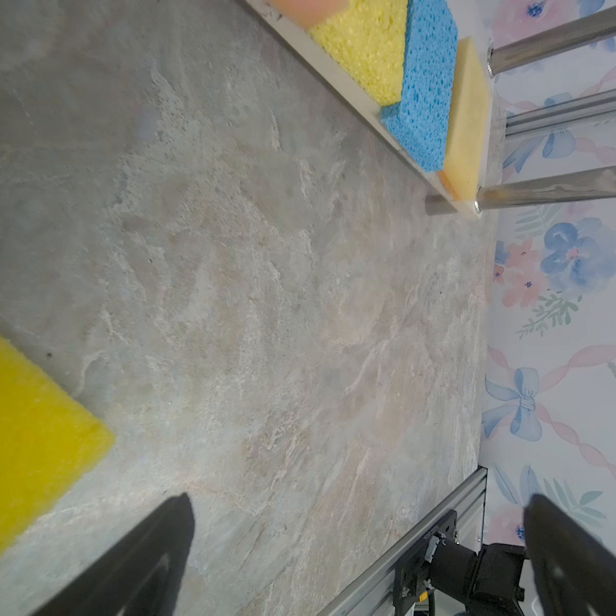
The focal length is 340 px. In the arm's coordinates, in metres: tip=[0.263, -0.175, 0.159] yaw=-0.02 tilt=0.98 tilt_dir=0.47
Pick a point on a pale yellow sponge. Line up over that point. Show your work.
Pale yellow sponge: pixel (363, 37)
Spot straight below the gripper: (127, 407)
Error right in the picture ≈ 0.094 m
Error up in the picture ≈ 0.193 m
Picture right, in the arm's axes = (cos(yaw), sin(yaw)) = (cos(-0.02), sin(-0.02)) = (1.000, -0.020)
Picture up, in the arm's axes = (-sin(yaw), cos(yaw)) = (0.020, 1.000)
Move = error right * picture right + error up * picture up = 0.094 * (1.000, -0.020) + 0.193 * (0.020, 1.000) = (0.098, 0.191) m
Goal = tip + move = (0.263, -0.175) + (0.098, 0.191) = (0.361, 0.016) m
Distance to move = sqrt(0.098^2 + 0.191^2) = 0.215 m
Lined up to begin with (within 0.02 m)? 0.215 >= 0.02, so no
